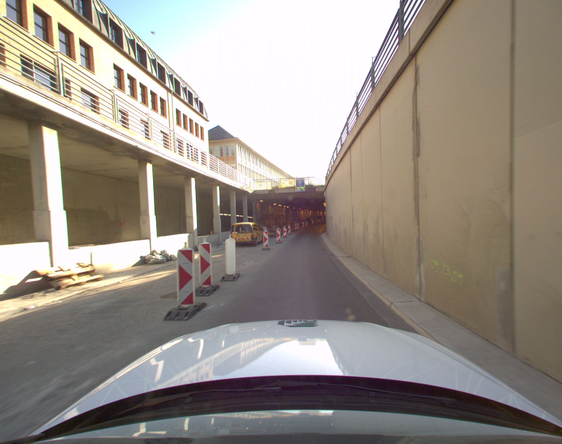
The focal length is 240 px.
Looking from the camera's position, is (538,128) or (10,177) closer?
(538,128)

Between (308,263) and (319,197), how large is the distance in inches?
840

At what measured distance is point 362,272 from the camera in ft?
23.6

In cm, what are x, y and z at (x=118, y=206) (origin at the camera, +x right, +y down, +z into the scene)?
(-1002, -92, 1573)

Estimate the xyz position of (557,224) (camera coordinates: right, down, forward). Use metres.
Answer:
(2.40, 0.02, 1.96)

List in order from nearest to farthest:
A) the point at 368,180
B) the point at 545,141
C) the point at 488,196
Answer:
the point at 545,141
the point at 488,196
the point at 368,180

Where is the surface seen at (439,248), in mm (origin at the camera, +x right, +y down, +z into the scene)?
(2548, 417, 3752)

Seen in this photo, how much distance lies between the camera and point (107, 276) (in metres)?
7.89

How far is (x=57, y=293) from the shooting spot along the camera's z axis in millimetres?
6070

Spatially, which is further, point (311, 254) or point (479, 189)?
point (311, 254)

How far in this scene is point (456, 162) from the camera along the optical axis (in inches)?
128

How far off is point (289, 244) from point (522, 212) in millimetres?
16578

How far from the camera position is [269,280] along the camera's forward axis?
6.94 metres

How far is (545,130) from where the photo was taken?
205 cm

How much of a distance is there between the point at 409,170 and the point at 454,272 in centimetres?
218

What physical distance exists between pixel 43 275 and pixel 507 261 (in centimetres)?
936

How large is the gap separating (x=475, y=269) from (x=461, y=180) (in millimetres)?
1171

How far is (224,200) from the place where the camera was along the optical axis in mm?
33633

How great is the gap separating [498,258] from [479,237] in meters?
0.35

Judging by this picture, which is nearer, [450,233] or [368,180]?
[450,233]

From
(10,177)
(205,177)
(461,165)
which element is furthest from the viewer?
(205,177)

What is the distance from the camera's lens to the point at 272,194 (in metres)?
29.8

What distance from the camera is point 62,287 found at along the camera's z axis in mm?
6314
